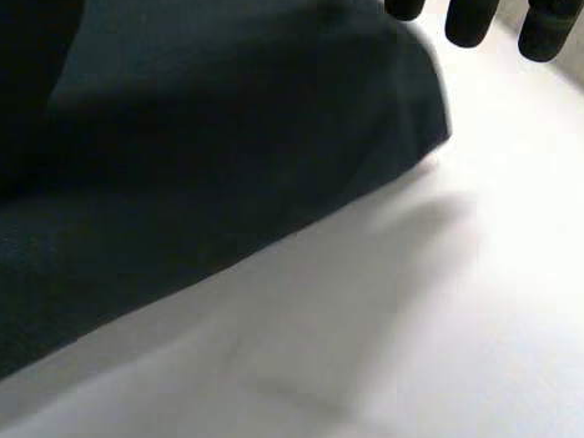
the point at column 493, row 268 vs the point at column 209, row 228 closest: the point at column 209, row 228
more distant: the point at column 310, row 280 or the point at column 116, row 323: the point at column 310, row 280
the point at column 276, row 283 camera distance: 6.1 inches
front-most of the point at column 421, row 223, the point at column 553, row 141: the point at column 421, row 223
